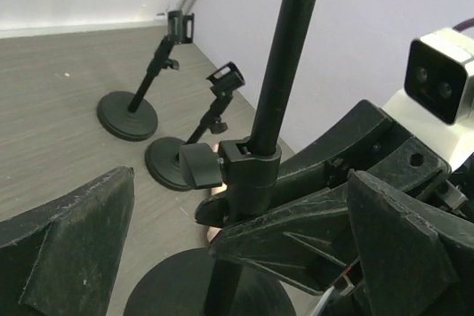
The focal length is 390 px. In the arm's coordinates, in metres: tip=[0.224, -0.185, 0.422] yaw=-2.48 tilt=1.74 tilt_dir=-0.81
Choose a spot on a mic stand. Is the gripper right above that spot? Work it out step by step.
Mic stand: at (244, 309)
Where the gripper would land: (127, 309)
Error right in the picture ≈ 0.067 m
Error up in the picture ≈ 0.009 m
Picture right, in the arm's axes = (cos(yaw), sin(yaw)) = (cos(-2.48), sin(-2.48)) = (-0.789, -0.614)
Picture up, in the arm's axes = (-sin(yaw), cos(yaw)) = (0.614, -0.789)
Move = error right · picture right + error up · picture up = 0.067 · (-0.789, -0.614) + 0.009 · (0.614, -0.789) = (-0.047, -0.048) m
Target = tip + move = (0.224, -0.185) + (-0.047, -0.048) = (0.177, -0.233) m
Length of the move = √((-0.047)² + (-0.048)²) = 0.067 m
Lined up (within 0.02 m)? 0.067 ≥ 0.02, so no
